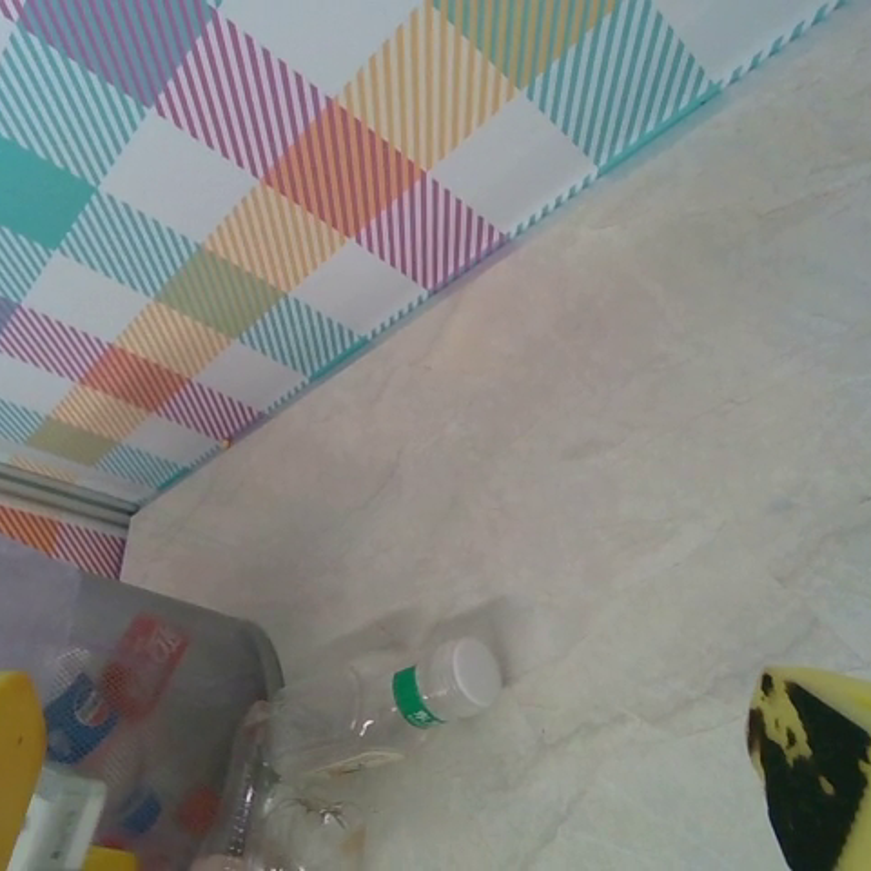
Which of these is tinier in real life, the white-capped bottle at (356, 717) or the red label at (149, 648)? red label
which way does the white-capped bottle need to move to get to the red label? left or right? left
